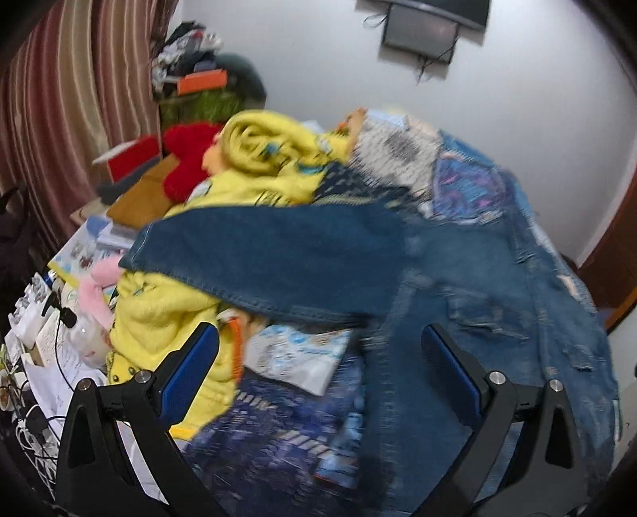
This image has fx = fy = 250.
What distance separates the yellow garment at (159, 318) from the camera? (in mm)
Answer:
roughly 267 mm
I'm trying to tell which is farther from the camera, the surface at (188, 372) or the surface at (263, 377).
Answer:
the surface at (263, 377)
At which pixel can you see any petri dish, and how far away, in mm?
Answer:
no petri dish visible
